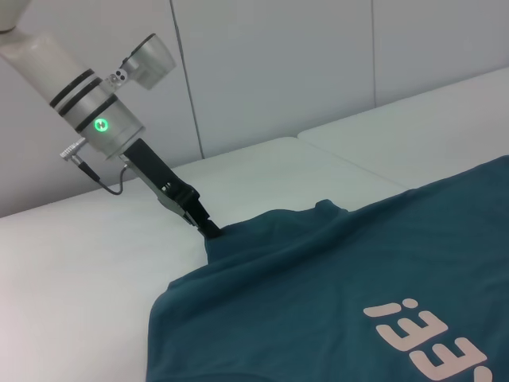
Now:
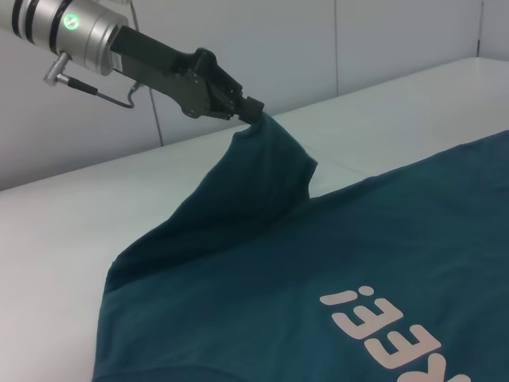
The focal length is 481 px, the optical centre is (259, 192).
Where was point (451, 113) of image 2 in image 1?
[492, 124]
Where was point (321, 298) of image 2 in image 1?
[365, 310]
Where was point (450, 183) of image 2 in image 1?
[493, 195]
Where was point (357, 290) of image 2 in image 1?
[401, 302]
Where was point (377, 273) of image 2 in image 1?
[420, 285]
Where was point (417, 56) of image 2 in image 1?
[456, 67]
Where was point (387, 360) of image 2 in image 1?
[433, 372]
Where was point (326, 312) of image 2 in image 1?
[370, 324]
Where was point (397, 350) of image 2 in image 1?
[442, 362]
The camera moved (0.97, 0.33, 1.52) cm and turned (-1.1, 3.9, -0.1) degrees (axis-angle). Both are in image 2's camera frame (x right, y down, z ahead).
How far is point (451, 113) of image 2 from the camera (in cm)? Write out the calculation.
In image 1: (492, 124)
Lens distortion: small
Corrected for the turn = (492, 124) rotated by (1.1, -3.9, 0.1) degrees = (454, 117)
Shift in y = 117 - 113 = 4 px, too small to triangulate
Estimated depth ~ 83.2 cm
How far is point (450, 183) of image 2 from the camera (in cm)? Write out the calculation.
In image 1: (493, 195)
Lens distortion: small
Corrected for the turn = (493, 195) rotated by (1.1, -3.9, 0.1) degrees = (454, 186)
Shift in x = 454 - 450 = 4 px, too small to triangulate
Estimated depth ~ 61.0 cm
